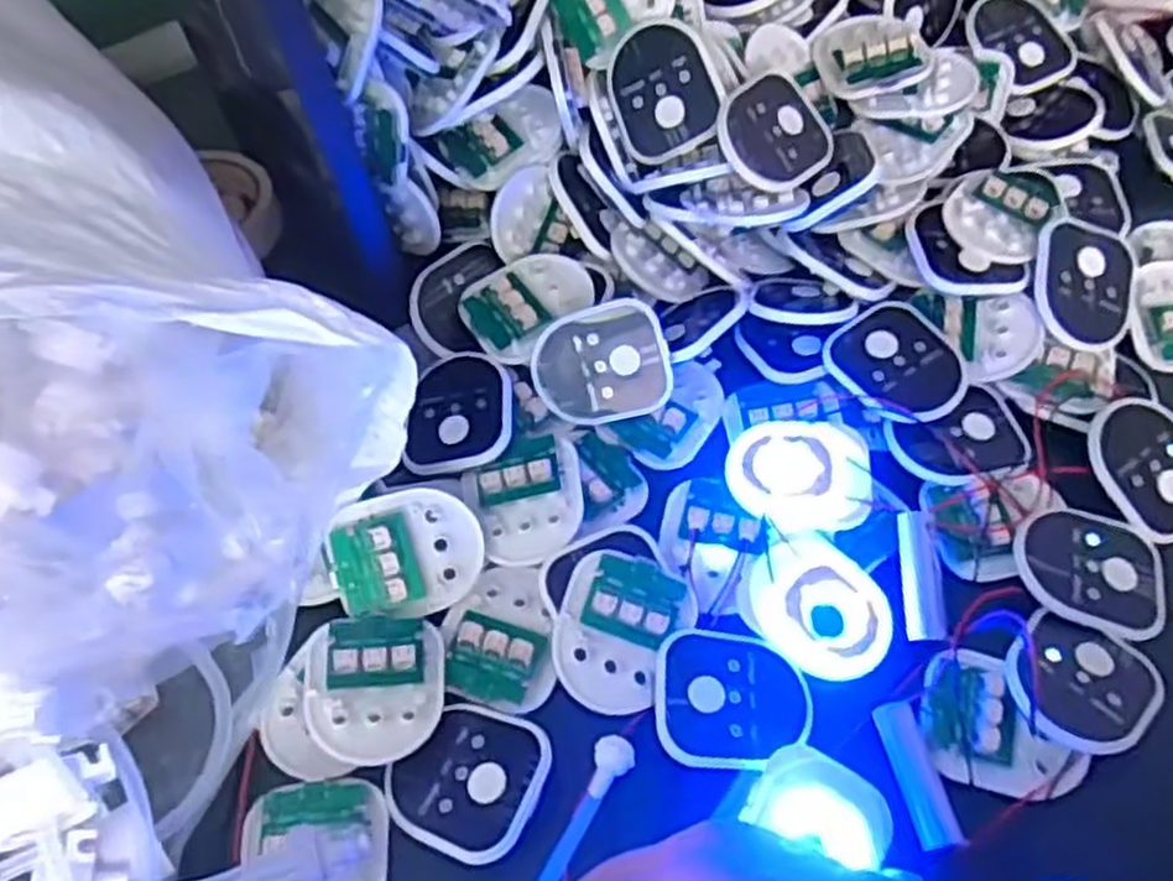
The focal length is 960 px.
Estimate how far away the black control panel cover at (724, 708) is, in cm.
34.7
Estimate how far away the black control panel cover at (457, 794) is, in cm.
33.6
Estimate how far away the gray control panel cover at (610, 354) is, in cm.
41.4
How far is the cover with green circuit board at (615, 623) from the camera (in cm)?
35.9
